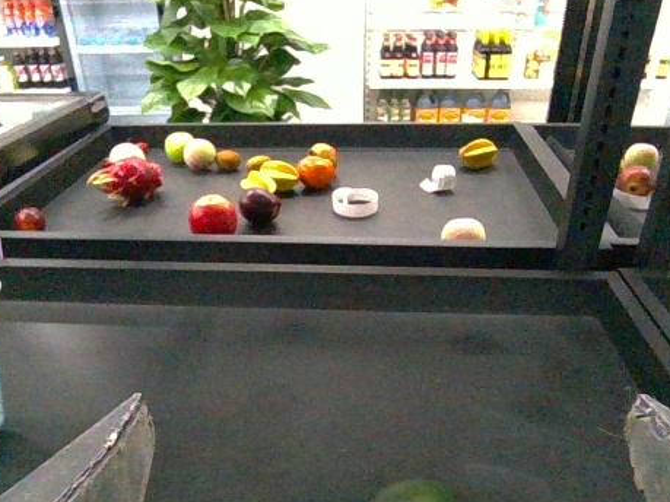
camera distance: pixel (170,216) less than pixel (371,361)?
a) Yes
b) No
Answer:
b
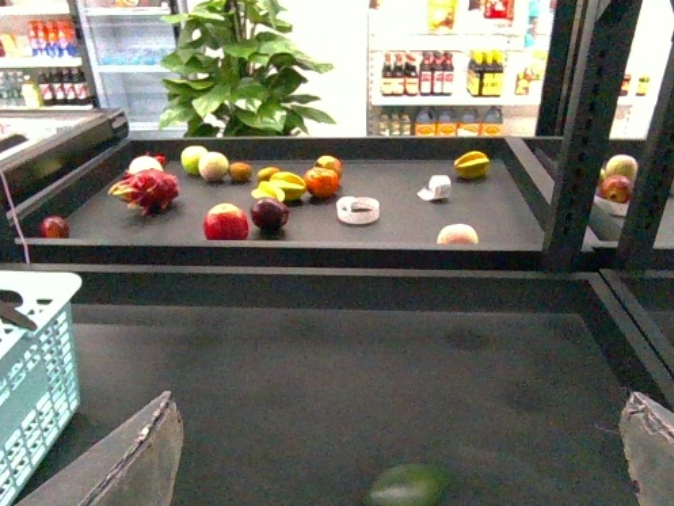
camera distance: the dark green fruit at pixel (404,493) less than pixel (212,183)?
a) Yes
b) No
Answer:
a
